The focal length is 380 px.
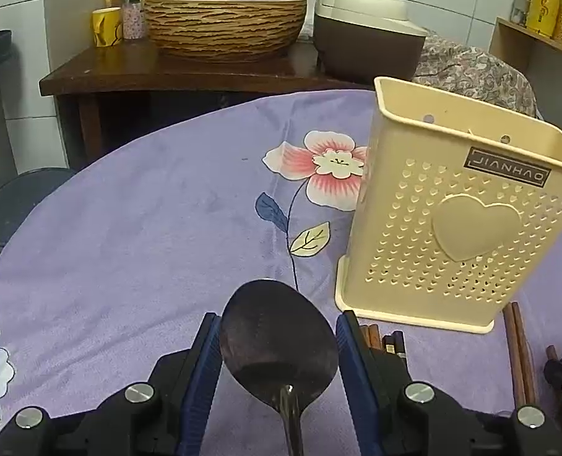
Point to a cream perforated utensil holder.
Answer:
(459,219)

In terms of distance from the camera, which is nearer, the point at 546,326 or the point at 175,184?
the point at 546,326

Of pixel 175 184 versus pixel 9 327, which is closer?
pixel 9 327

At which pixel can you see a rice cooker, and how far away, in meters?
(366,39), 0.639 meters

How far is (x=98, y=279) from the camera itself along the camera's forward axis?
0.268m

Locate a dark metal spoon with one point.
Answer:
(280, 343)

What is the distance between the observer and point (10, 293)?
243 mm

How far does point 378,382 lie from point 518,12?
139.8cm

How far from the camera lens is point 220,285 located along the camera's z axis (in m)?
0.278

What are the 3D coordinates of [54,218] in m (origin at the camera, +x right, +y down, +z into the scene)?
(-0.215, -0.009, 0.316)

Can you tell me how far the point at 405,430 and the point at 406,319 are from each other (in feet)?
0.681

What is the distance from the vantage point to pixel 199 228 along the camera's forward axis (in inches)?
12.76

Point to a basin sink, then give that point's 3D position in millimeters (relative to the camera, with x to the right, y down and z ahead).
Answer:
(227,21), at (-104, -403, 658)

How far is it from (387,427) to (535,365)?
0.253 metres

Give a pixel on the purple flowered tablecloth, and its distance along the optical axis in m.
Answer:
(131, 244), 0.302 m

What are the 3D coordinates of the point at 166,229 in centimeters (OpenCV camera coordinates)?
(-9.9, 0.1, 31.9)

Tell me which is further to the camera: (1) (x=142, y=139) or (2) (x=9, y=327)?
(1) (x=142, y=139)

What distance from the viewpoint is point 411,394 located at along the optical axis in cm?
7.5

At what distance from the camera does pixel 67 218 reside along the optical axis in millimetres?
318

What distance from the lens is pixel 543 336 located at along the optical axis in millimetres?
260

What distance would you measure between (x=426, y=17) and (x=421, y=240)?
1.139 m

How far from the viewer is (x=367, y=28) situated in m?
0.620
